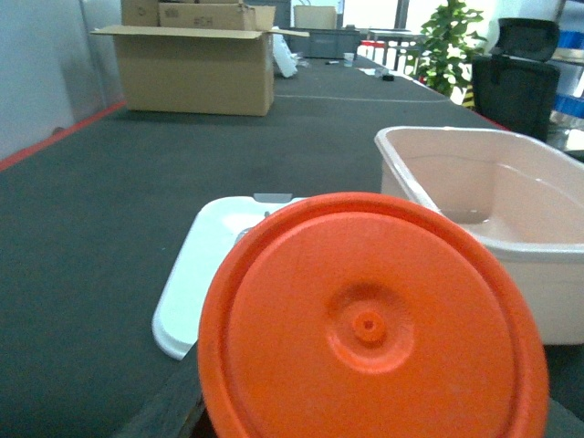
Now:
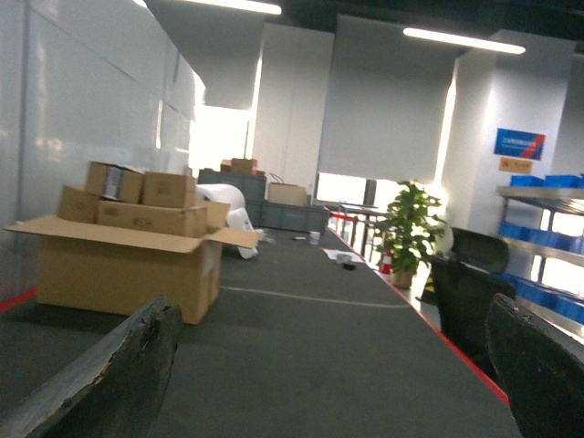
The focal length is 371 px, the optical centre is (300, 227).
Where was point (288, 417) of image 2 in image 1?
[361, 156]
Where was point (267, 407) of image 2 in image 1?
[342, 153]
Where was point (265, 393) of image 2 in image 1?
[338, 147]
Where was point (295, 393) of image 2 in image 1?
[361, 147]
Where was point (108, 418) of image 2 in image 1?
on the gripper
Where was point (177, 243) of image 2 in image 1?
[241, 33]
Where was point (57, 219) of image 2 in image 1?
[123, 26]
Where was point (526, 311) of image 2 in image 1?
on the gripper
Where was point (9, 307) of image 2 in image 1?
[107, 113]
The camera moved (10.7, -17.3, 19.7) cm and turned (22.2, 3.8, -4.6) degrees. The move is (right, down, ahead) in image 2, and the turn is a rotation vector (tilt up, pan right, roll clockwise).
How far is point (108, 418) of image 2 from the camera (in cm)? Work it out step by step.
In image 1: it moves with the camera, so can't triangulate
Estimated depth ≈ 7.0 cm
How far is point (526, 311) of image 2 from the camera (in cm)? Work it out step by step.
In image 1: it moves with the camera, so can't triangulate
Estimated depth ≈ 9.2 cm
